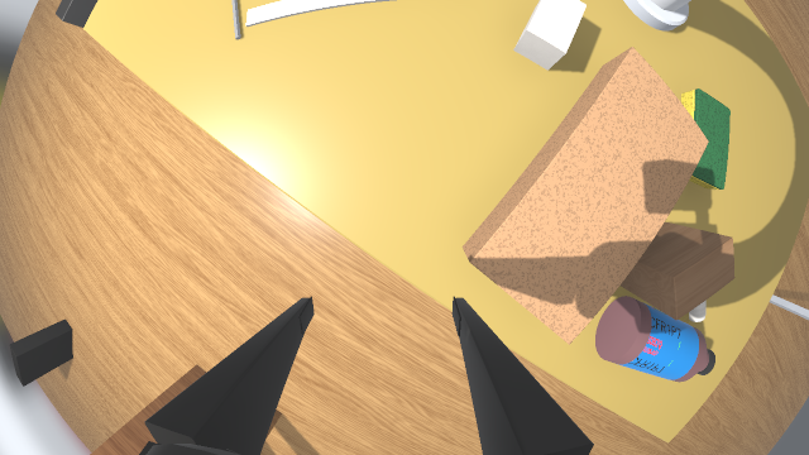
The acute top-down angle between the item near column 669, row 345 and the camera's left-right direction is 22°.
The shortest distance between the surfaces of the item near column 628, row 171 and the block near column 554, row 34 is 3.6 cm.
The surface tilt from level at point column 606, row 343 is 90°.
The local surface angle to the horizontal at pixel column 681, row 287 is 2°.
